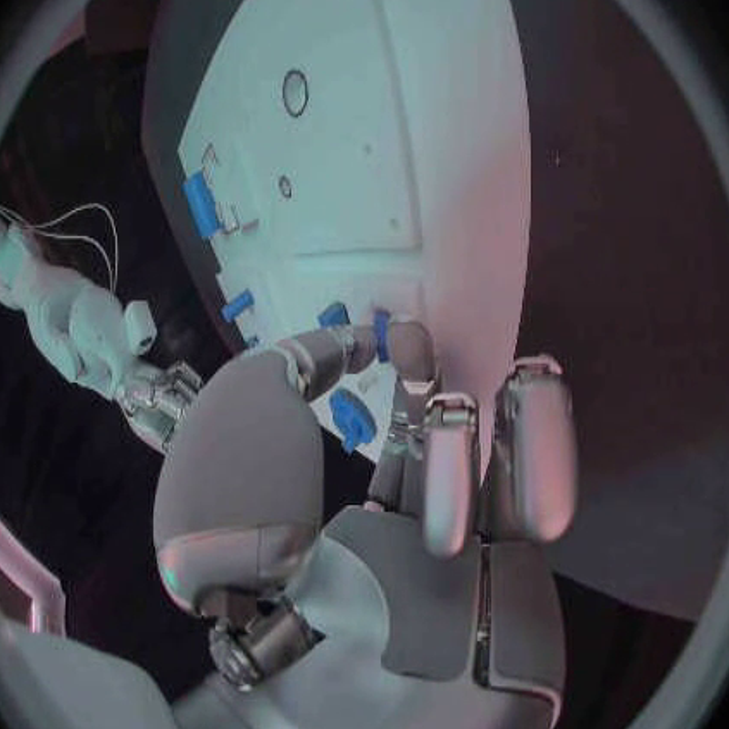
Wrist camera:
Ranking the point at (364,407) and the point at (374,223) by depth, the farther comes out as the point at (364,407).
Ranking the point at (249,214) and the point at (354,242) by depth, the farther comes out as the point at (249,214).
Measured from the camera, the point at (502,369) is 0.132 metres away.
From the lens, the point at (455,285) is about 0.125 metres away.
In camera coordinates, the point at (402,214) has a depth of 0.117 metres.
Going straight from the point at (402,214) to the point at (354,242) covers 0.037 metres.
